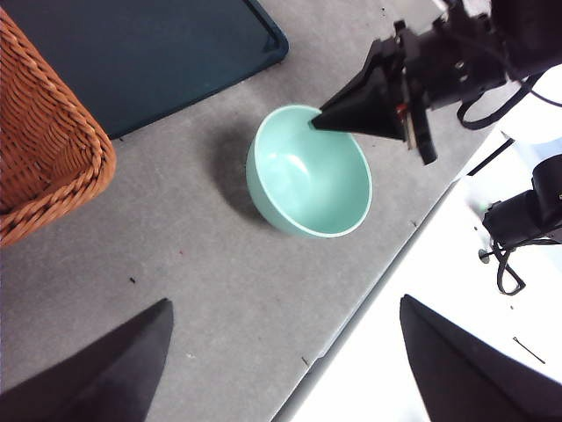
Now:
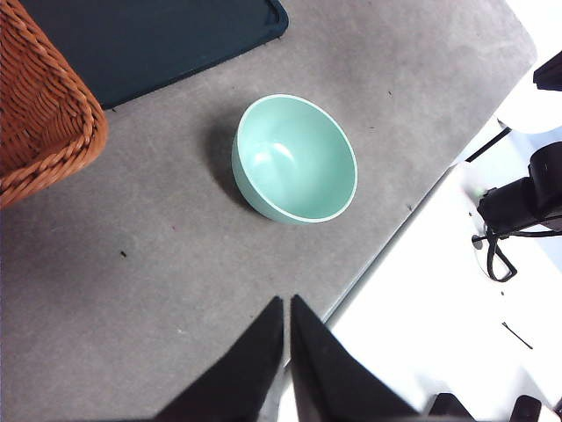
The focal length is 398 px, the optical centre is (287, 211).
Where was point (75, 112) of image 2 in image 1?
[85, 145]
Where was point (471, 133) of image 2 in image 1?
[473, 147]
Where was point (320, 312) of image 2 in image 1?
[329, 333]
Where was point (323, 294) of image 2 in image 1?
[331, 314]
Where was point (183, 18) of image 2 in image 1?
[187, 48]
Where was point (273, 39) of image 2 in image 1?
[274, 64]
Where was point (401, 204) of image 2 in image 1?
[406, 220]
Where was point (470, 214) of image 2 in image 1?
[475, 228]
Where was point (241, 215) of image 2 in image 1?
[248, 237]
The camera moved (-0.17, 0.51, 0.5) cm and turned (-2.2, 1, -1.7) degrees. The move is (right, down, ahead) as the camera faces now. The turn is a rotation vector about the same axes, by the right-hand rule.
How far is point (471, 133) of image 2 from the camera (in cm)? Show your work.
In image 1: (473, 147)
Lens distortion: small
With the camera's turn undone = (473, 147) rotated by (2.2, -1, 1.7) degrees = (468, 137)
Shift in y = 137 - 133 = 4 px, too small to triangulate
Depth by eye ≈ 59.3 cm
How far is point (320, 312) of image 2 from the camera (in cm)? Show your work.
In image 1: (329, 333)
Lens distortion: small
With the camera's turn undone = (329, 333) rotated by (2.2, -1, 1.7) degrees = (318, 317)
Shift in y = 317 - 312 = 5 px, too small to triangulate
Depth by eye ≈ 36.9 cm
